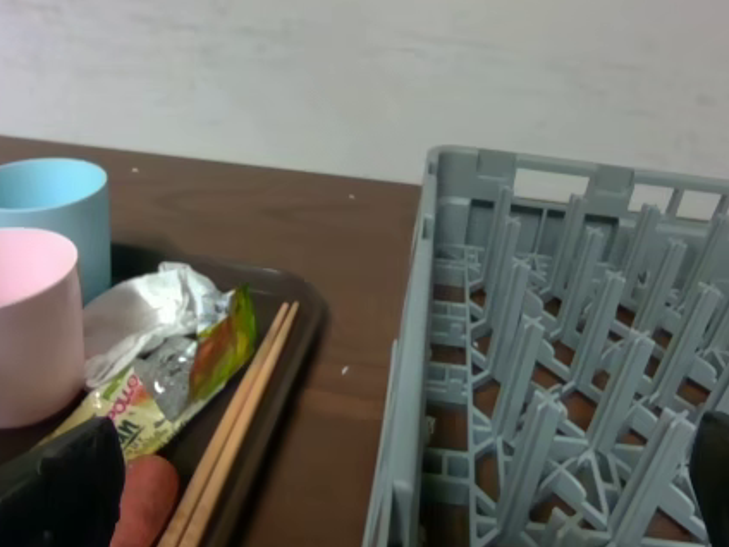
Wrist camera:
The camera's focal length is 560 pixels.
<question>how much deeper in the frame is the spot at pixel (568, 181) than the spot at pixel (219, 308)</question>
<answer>around 0.251 m</answer>
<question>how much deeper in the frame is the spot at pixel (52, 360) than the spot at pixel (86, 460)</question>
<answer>around 0.211 m</answer>
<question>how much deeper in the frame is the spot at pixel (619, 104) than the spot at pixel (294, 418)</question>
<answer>around 0.218 m</answer>
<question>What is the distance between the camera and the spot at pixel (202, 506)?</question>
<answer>around 0.264 m</answer>
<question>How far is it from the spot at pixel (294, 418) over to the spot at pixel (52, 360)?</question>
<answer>around 0.126 m</answer>
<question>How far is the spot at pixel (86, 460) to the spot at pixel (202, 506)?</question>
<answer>around 0.205 m</answer>
